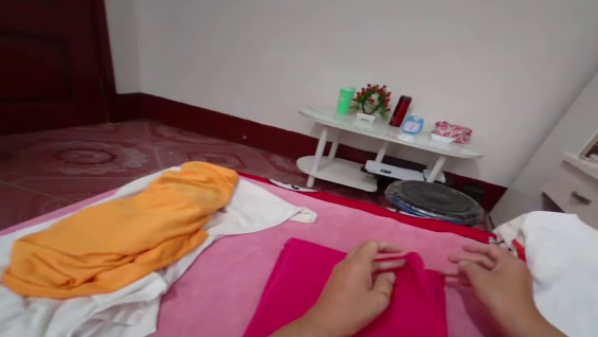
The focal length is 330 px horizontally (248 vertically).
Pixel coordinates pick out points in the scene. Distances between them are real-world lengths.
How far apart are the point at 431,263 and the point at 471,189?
1.825 metres

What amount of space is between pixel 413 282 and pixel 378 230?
176 mm

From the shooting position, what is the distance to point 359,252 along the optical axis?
0.308 m

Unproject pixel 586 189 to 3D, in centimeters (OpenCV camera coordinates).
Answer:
(87.9, 7.2, 86.4)

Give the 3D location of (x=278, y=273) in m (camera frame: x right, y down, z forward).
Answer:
(-0.023, 0.154, 0.352)

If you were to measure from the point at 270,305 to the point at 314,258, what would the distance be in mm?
81

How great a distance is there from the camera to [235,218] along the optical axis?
1.597 feet

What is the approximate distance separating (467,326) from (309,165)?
1656 millimetres

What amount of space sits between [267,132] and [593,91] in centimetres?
196.2

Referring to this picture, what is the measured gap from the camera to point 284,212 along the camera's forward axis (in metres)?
0.524

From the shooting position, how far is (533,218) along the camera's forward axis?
0.436m

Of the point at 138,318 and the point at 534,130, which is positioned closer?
the point at 138,318

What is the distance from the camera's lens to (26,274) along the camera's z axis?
1.038ft

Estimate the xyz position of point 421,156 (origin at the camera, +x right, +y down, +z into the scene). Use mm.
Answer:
(814, -111, 2113)

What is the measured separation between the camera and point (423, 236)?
1.651ft

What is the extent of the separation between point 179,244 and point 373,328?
0.806ft

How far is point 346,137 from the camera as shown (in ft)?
6.908

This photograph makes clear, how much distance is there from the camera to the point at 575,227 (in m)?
0.400

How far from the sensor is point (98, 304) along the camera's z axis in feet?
0.942
